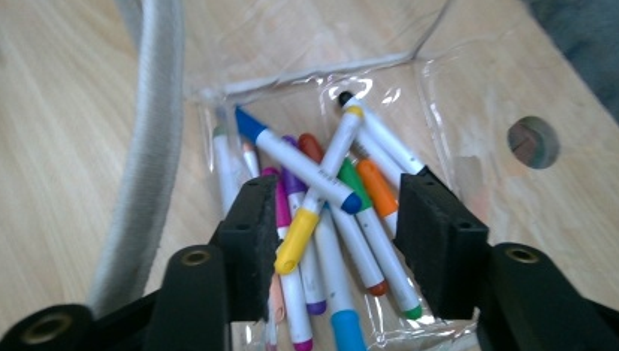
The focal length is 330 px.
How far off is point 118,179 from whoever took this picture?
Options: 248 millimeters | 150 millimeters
248 millimeters
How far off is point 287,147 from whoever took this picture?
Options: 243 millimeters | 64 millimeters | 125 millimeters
243 millimeters
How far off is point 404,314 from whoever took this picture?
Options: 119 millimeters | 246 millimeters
246 millimeters
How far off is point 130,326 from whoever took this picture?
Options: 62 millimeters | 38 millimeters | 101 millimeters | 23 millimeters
62 millimeters
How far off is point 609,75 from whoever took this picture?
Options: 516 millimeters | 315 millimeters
315 millimeters
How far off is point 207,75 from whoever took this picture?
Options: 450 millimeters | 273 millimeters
273 millimeters
